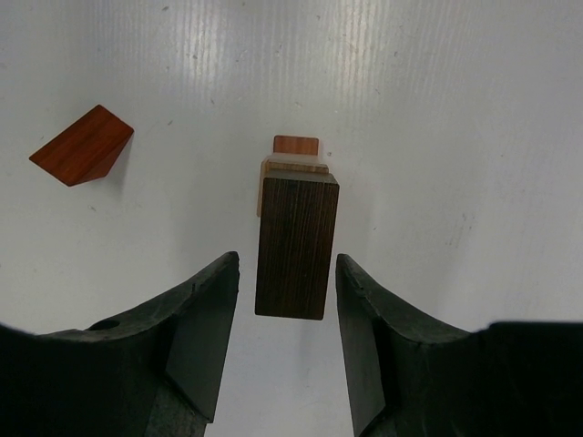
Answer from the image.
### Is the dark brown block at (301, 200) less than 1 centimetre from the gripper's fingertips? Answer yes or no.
no

